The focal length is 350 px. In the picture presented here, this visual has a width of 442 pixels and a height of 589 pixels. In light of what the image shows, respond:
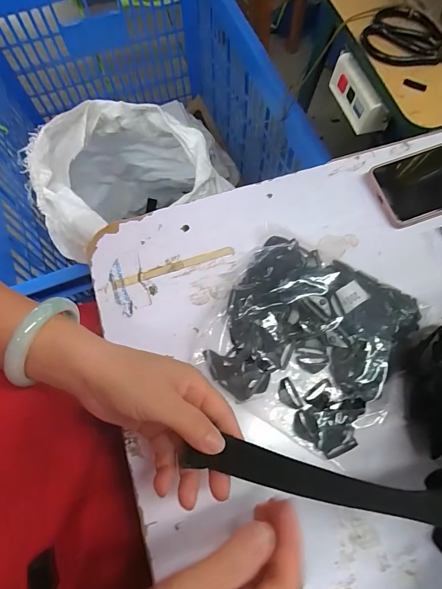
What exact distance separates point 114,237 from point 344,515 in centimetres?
34.7

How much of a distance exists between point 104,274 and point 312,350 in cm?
22.9

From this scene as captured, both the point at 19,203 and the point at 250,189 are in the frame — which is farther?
the point at 19,203

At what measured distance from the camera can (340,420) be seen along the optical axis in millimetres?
309

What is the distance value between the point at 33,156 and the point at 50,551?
50.3 centimetres

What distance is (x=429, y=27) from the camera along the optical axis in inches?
18.65

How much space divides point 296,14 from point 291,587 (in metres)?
1.699

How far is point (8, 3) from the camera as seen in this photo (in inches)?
31.38

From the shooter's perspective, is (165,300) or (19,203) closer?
(165,300)

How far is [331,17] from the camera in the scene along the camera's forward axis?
0.564 metres

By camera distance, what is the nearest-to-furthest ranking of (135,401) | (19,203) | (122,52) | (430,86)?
(135,401), (430,86), (19,203), (122,52)

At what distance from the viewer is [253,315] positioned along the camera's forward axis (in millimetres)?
336

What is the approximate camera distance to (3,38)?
2.826ft

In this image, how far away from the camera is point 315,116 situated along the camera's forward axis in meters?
1.362

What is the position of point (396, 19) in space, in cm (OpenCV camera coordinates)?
(24.4, -38.3, 48.4)

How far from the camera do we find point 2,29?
843 mm

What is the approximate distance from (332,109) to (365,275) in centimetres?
119.4

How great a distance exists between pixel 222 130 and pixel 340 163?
778 millimetres

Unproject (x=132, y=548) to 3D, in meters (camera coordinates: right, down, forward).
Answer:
(-0.086, 0.246, 0.336)

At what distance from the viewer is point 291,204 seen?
1.311 ft

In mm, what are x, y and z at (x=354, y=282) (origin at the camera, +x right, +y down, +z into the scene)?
(131, -11, 341)

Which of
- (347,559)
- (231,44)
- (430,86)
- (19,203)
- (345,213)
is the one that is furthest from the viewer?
(231,44)

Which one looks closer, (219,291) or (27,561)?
(27,561)
